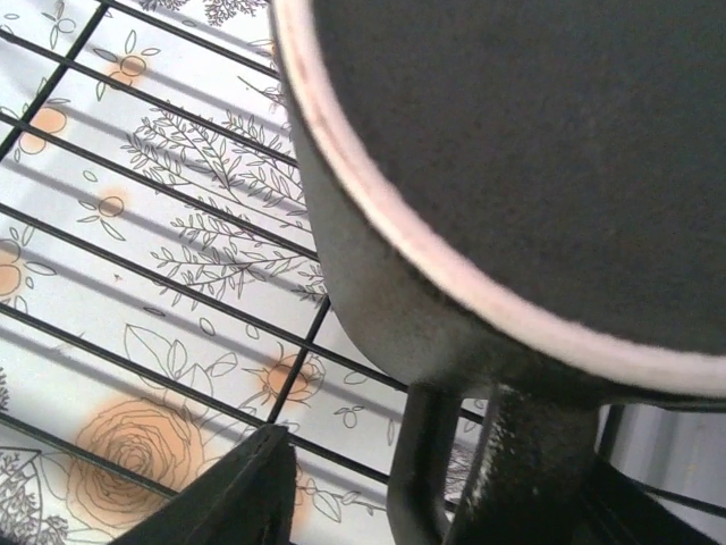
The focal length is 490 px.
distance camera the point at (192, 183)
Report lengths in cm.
18.6cm
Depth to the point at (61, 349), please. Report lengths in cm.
16.9cm
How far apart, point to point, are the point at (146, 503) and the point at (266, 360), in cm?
5.6cm
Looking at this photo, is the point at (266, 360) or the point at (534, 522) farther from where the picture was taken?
the point at (266, 360)
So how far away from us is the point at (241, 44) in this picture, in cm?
20.2cm
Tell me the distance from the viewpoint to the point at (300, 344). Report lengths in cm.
17.3cm
